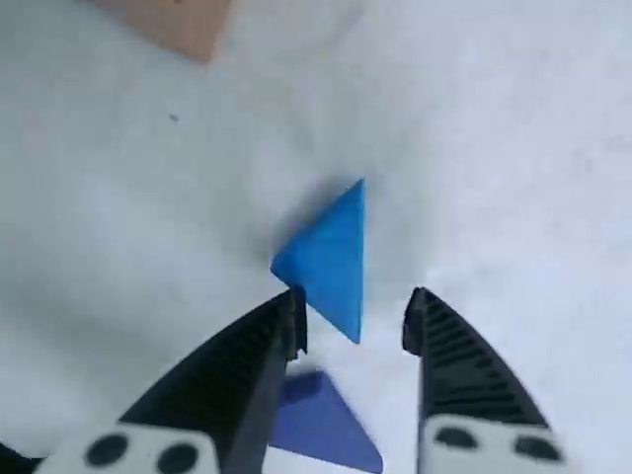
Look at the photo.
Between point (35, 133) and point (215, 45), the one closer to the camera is point (215, 45).
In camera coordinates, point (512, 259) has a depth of 123 mm.
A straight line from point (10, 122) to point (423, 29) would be 105 mm long.
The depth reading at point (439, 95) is 105 mm.
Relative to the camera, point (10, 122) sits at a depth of 115 mm.
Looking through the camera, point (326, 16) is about 99 mm away.
